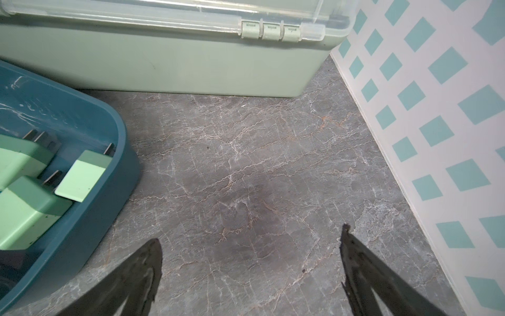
The lateral and vertical move bringing the gripper in line with the blue tray at (124, 142) is 108 millimetres left and 30 millimetres up.
Counting only the direction the gripper points, the blue tray at (124, 142) is ahead of the jaw tips by 76 millimetres.
